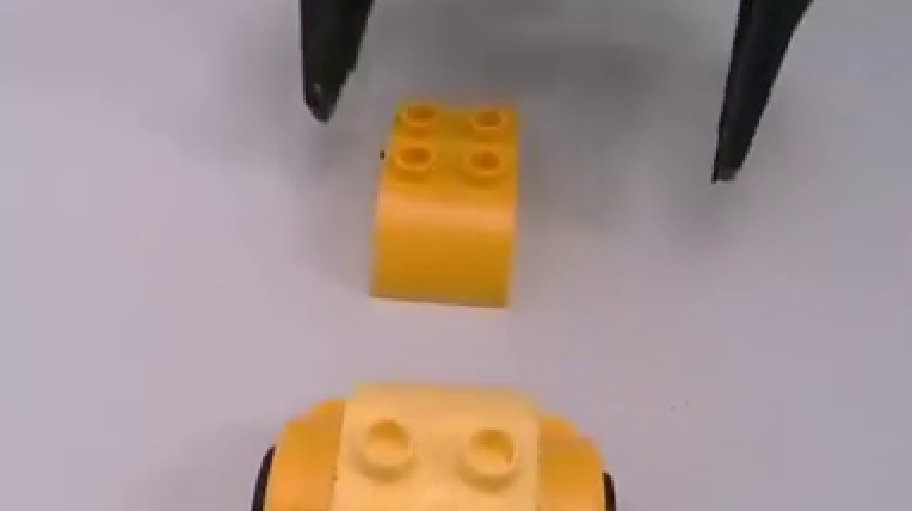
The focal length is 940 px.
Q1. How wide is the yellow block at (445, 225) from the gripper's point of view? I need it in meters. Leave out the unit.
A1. 0.031

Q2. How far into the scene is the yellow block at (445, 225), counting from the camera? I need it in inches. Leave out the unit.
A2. 8.3

